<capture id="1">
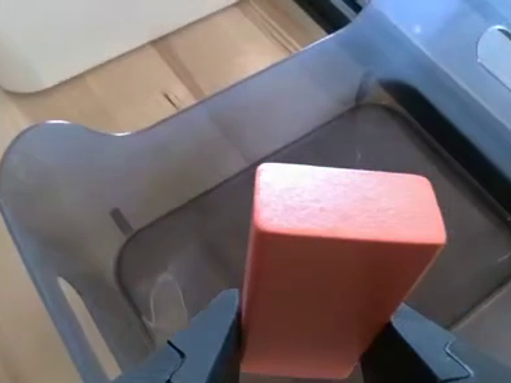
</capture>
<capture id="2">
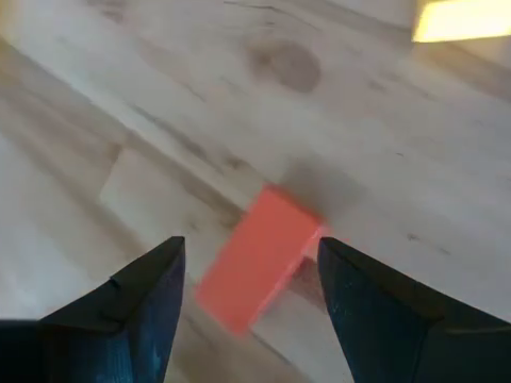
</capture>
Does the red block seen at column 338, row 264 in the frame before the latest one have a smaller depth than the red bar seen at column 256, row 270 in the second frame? Yes.
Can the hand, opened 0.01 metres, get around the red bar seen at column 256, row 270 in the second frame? No.
